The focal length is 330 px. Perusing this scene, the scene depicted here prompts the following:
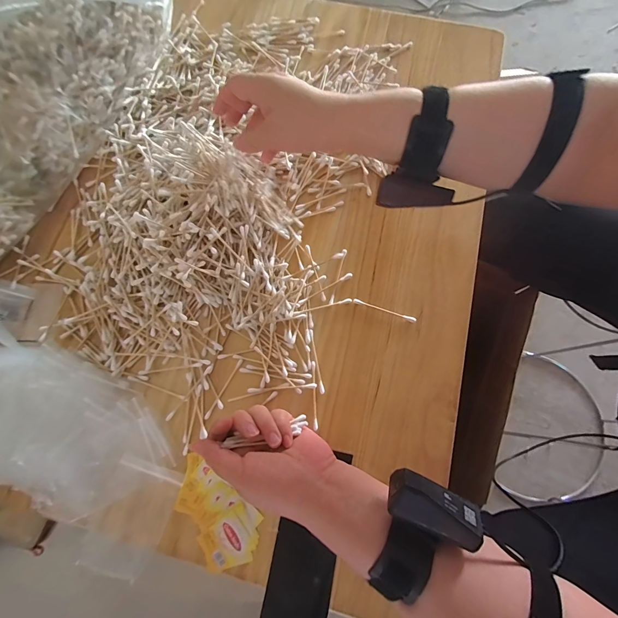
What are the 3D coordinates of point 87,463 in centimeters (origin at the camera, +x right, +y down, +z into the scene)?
(-22.1, 15.4, 32.8)

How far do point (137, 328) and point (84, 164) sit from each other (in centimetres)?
23.9

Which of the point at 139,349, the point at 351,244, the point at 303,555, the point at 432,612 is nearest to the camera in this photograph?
the point at 432,612

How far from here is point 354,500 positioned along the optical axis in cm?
26.3

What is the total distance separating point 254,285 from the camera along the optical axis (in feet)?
1.25

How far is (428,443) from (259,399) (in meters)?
0.18

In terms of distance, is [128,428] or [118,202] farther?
[118,202]

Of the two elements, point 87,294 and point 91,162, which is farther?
point 91,162

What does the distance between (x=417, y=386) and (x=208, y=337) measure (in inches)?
9.42

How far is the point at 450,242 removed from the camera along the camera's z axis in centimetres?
40.8

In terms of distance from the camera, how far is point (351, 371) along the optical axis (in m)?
0.37

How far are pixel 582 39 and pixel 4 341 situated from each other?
172.2 cm

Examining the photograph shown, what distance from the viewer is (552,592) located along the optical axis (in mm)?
244

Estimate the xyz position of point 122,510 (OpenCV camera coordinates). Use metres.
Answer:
(-0.186, 0.200, 0.327)

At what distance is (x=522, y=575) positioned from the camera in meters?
0.25

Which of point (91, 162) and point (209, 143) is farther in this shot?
point (91, 162)

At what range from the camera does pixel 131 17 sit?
431 mm

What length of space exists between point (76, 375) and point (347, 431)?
29.0 cm

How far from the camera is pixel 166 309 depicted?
359 mm

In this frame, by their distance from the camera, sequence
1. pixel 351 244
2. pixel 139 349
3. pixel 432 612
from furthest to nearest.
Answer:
1. pixel 351 244
2. pixel 139 349
3. pixel 432 612

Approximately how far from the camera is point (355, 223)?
0.41 meters

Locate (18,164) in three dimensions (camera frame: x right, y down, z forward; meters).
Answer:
(-0.344, -0.172, 0.389)

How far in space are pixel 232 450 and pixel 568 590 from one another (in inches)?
11.14
